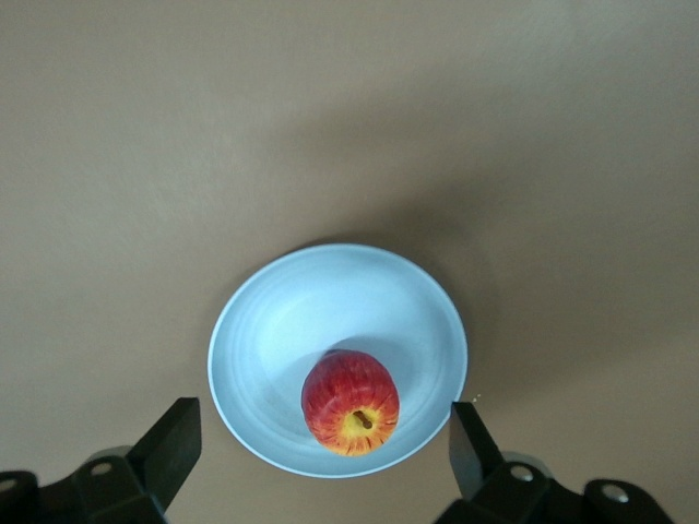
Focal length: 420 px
In real life, the one that is shorter in length out of the light blue plate at (x=321, y=299) and the apple is the apple.
Relative to the apple at (x=351, y=404), the light blue plate at (x=321, y=299) is, in the camera's directions, 2 cm left, 7 cm up and 4 cm forward.
